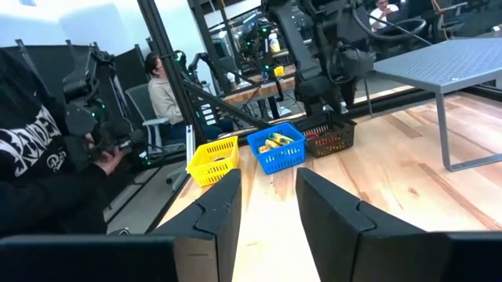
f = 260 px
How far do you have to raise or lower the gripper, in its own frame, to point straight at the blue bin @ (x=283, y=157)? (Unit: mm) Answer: 169 millimeters down
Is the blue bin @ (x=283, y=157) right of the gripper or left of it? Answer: right
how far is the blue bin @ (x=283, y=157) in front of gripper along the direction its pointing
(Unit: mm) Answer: 397 millimeters
